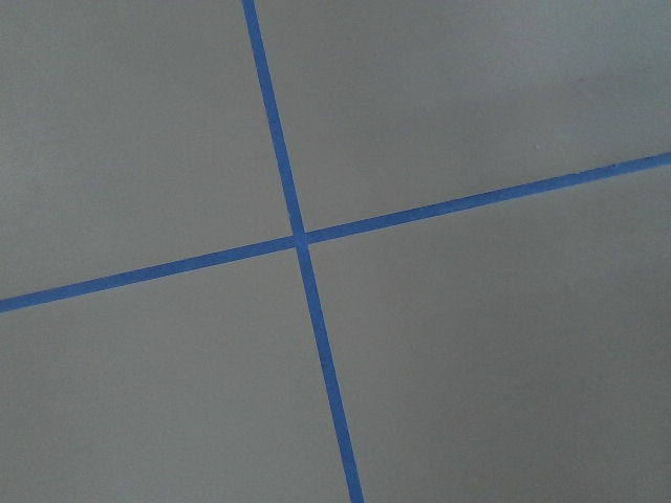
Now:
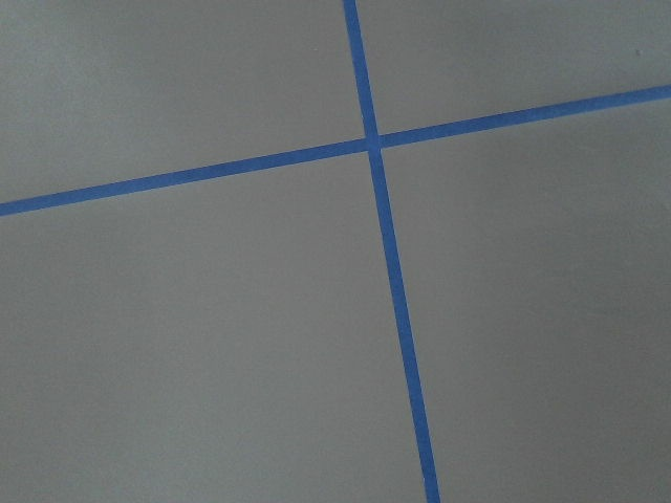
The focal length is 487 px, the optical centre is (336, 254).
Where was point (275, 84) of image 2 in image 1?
[205, 188]
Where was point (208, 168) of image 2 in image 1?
[143, 270]
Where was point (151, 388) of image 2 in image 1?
[93, 490]
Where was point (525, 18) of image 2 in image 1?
[433, 120]
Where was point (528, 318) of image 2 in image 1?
[454, 397]
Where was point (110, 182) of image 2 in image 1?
[47, 288]
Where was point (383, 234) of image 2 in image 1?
[314, 325]
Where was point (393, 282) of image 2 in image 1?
[326, 371]
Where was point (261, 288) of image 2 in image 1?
[199, 384]
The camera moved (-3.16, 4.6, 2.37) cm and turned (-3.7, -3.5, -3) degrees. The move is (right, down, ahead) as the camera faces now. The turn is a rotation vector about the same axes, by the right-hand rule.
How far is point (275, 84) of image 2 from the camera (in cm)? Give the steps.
In image 1: (205, 188)
Lens distortion: small
With the camera's turn undone = (205, 188) rotated by (3.7, 3.5, 3) degrees = (240, 151)
Shift in y = 151 - 84 = 67 px
Pixels from centre = 151 - 254 = -103 px
Depth = (focal length * move down - pixels from centre * move ahead) / shift = (487 * 4.6 - (-103) * 2.37) / 67 = (2240.2 - (-244.11)) / 67 = 2484.31 / 67 = 37.1 cm
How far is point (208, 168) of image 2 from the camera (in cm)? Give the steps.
In image 1: (143, 270)
Lens distortion: small
With the camera's turn undone = (143, 270) rotated by (3.7, 3.5, 3) degrees = (177, 229)
Shift in y = 229 - 168 = 61 px
Pixels from centre = 229 - 254 = -25 px
Depth = (focal length * move down - pixels from centre * move ahead) / shift = (487 * 4.6 - (-25) * 2.37) / 61 = (2240.2 - (-59.25)) / 61 = 2299.45 / 61 = 37.7 cm
